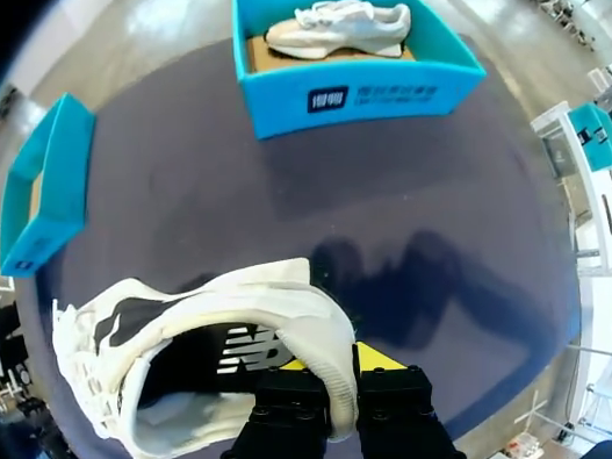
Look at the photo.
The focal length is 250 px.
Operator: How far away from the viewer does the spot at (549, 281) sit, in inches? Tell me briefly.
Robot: From the viewpoint of this photo, the spot at (549, 281) is 13.1 in away.
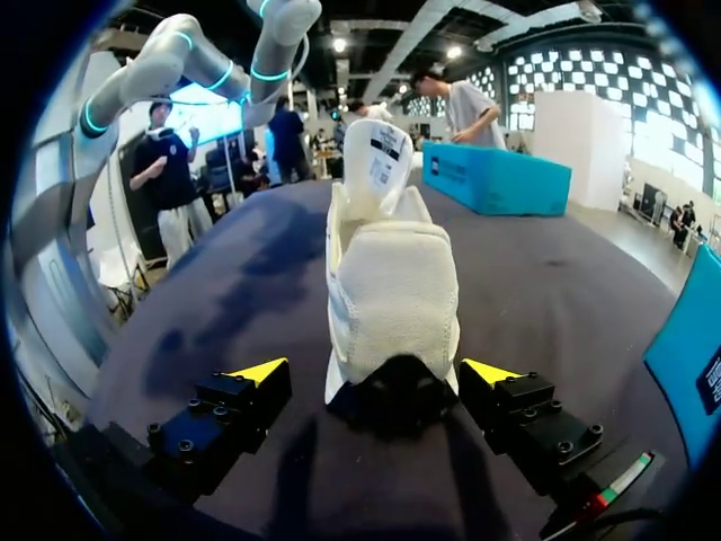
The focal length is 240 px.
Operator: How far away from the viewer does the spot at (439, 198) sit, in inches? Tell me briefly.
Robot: From the viewpoint of this photo, the spot at (439, 198) is 22.0 in away.
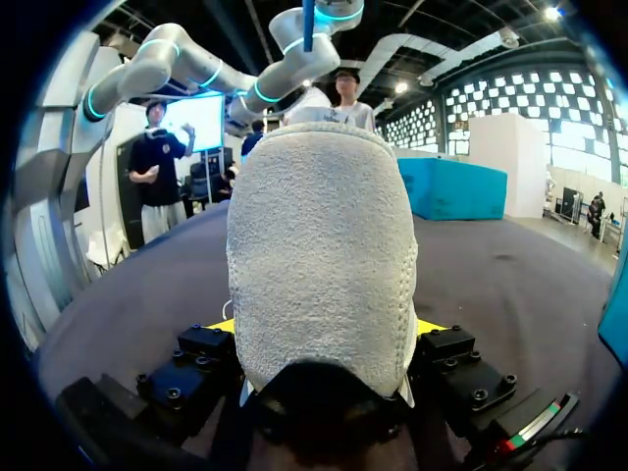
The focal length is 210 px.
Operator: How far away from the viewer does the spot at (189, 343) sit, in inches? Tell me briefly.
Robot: From the viewpoint of this photo, the spot at (189, 343) is 2.5 in away.
